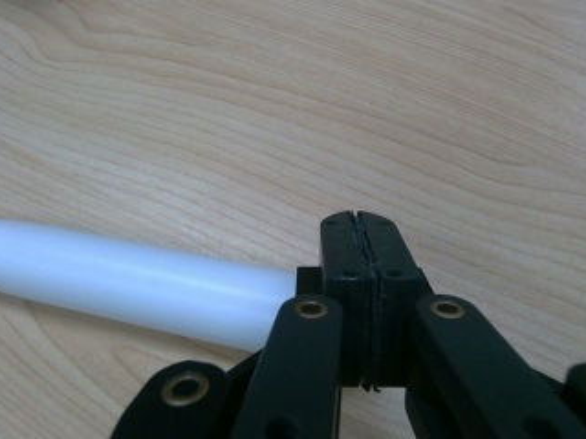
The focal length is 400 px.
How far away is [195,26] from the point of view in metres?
0.21

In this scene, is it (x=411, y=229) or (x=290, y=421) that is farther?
(x=411, y=229)

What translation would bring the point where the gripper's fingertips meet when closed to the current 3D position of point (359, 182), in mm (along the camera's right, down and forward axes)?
(10, -21, 43)

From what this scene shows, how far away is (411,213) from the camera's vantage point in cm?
14.6

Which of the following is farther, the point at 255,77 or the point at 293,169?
the point at 255,77

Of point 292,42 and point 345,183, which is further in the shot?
point 292,42

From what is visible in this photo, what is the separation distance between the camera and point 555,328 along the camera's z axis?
4.78 inches

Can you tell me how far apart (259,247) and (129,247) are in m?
0.04

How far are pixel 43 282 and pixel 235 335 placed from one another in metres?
0.07

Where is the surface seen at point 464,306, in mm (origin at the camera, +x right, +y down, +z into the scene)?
(31, 16, 70)

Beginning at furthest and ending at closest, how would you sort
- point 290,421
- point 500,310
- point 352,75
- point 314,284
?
point 352,75 > point 500,310 > point 314,284 > point 290,421

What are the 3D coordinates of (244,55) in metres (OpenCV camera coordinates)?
(-0.023, -0.079, 0.194)

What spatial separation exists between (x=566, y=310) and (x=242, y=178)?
0.12 meters

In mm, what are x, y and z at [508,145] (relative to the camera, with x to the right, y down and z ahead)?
(88, -30, 157)

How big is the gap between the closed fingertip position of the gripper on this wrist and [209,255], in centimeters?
5.7

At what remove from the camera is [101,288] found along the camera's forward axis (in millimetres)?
127

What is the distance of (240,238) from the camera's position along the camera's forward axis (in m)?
0.15

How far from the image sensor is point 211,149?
16.8 centimetres

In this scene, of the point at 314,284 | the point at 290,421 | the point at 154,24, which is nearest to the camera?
the point at 290,421

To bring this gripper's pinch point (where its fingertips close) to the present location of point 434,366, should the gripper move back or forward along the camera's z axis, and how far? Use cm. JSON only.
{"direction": "back", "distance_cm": 5.1}

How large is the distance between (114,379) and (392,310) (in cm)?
9.7

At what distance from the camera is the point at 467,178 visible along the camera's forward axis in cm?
15.1

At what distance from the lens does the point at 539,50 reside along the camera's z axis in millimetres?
181

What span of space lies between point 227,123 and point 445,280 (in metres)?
0.11

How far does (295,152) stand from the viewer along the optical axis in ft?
0.54

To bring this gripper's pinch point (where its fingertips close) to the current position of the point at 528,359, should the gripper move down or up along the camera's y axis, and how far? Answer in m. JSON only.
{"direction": "down", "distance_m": 0.037}

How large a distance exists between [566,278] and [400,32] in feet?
0.45
